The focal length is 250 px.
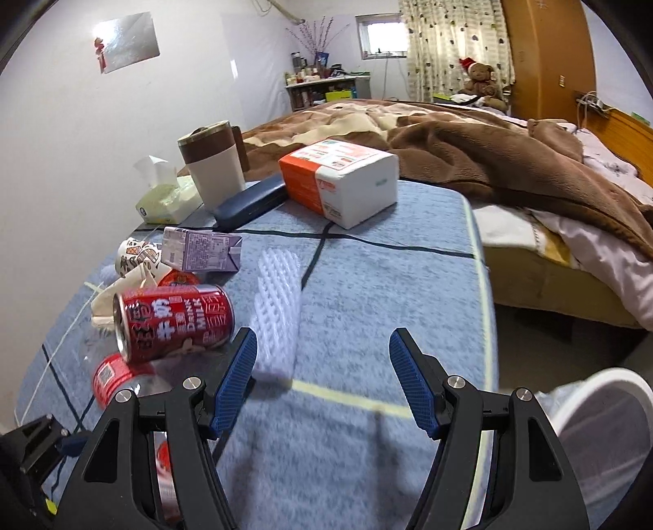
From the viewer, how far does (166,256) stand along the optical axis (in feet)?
0.69

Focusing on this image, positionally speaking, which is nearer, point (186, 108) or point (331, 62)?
point (186, 108)

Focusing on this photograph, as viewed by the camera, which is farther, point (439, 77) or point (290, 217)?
point (439, 77)

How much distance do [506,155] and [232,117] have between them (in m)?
1.78

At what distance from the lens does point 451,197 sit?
29.3cm

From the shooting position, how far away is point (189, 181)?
37.8 cm

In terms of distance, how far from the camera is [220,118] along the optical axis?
1420 millimetres

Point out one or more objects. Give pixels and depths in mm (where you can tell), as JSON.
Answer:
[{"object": "green tissue box", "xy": [163, 200], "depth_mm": 351}, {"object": "purple carton", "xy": [200, 251], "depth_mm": 207}, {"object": "can", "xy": [176, 322], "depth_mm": 139}, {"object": "white bin", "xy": [604, 416]}, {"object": "tissue pack", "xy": [339, 179], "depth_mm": 232}, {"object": "dark glasses case", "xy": [249, 206]}]

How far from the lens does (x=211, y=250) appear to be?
21.6 centimetres

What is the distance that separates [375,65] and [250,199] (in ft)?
8.18

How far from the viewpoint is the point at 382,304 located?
7.53 inches

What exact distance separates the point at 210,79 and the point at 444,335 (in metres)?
1.91

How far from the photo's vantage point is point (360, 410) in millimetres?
135

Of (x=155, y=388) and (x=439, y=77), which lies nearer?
(x=155, y=388)

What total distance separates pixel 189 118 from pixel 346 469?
174.8 cm

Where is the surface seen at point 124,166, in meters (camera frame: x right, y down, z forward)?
(-1.027, -0.550, 0.936)

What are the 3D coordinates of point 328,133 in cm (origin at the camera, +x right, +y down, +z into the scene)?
(2.5, -41.3, 67.9)

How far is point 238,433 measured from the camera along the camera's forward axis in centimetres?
13.3
